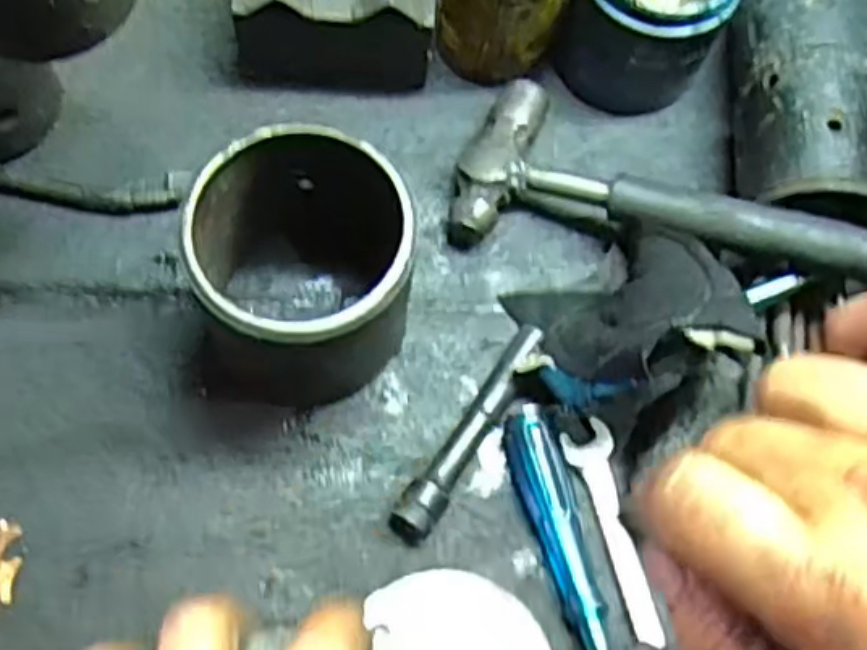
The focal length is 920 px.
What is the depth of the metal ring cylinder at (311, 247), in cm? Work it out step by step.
Edge pixels: (301, 123), (301, 406)
Physical size ≈ 14.6 cm
Apparent size = 406 - 123 = 283 px
Depth = focal length * physical size / apparent size = 920 * 14.6 / 283 = 47.5 cm
